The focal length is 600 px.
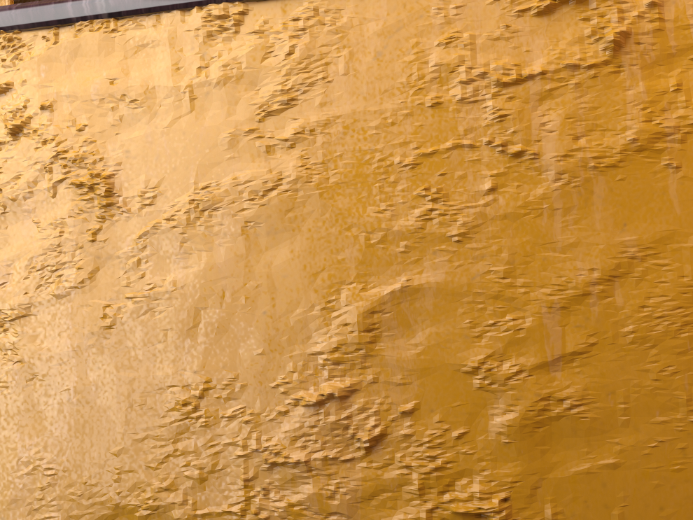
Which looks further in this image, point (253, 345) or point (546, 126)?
point (253, 345)

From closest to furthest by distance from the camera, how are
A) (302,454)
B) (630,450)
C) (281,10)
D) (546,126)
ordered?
(630,450)
(546,126)
(302,454)
(281,10)

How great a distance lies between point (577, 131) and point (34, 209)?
948mm

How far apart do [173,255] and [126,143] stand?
0.22m

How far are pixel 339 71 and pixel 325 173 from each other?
172 mm

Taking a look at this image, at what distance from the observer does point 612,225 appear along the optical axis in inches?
35.0

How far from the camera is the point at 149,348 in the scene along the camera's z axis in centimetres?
112

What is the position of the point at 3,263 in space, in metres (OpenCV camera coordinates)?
(-0.58, 0.01, 1.22)

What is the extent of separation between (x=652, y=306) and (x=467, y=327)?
0.30 meters

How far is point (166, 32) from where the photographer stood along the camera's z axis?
116cm

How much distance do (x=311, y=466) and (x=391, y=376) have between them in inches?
7.7

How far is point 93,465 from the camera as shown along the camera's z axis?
1131 millimetres

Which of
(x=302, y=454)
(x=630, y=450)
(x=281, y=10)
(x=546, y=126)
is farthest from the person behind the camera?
(x=281, y=10)

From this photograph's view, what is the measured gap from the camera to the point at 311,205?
3.45 ft

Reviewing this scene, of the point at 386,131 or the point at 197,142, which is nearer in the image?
the point at 386,131

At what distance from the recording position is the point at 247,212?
1085 millimetres

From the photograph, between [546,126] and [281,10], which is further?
[281,10]

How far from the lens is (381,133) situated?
1026mm

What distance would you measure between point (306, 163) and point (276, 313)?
0.26 m

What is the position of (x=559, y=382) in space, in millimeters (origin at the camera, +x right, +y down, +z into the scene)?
(335, 193, 892)

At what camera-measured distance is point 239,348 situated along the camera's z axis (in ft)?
3.51

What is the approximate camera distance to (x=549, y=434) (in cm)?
89

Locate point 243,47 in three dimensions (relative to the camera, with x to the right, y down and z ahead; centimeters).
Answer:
(-17, -36, 112)
